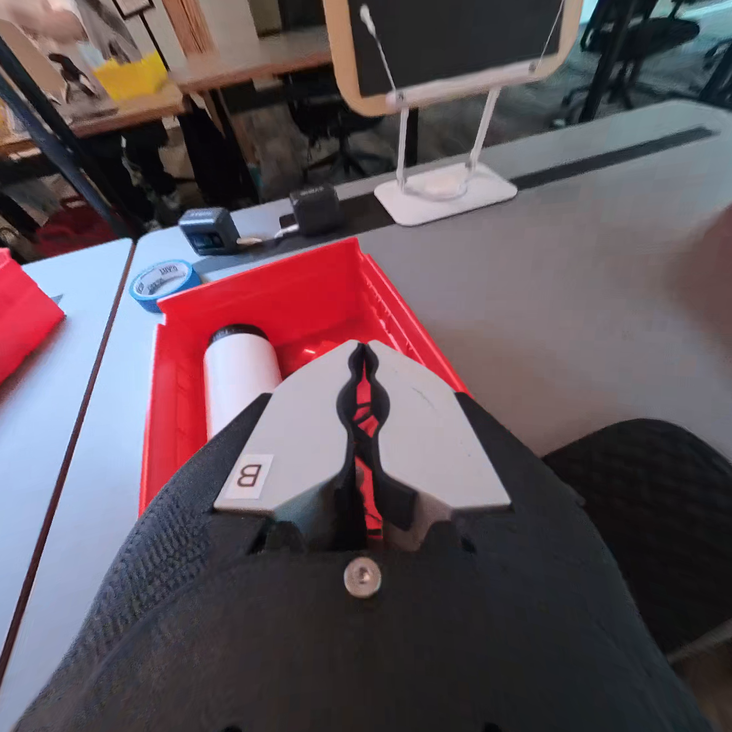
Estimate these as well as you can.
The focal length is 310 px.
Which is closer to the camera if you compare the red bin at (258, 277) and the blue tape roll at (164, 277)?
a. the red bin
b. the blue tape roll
a. the red bin

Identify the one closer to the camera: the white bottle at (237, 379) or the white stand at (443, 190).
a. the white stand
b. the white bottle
b. the white bottle

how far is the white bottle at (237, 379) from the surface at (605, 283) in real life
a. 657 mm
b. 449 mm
b. 449 mm

